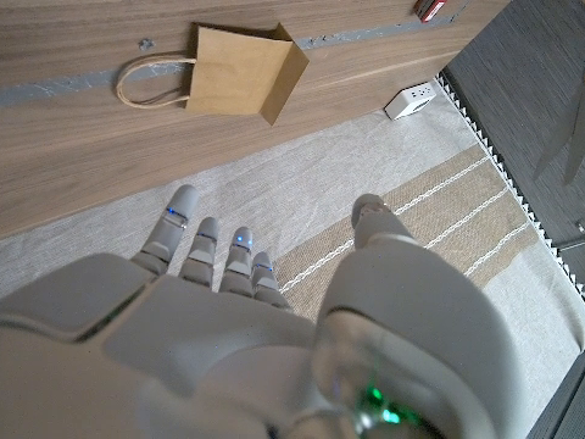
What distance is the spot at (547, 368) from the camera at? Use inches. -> ~28.4 inches
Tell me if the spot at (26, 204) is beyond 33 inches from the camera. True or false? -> False
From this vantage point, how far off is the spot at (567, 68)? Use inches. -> ~63.0 inches
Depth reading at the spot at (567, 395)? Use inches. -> ~62.4 inches
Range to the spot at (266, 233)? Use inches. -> ~22.4 inches
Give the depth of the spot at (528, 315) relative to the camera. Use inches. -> ~30.1 inches
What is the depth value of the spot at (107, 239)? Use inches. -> ~18.0 inches
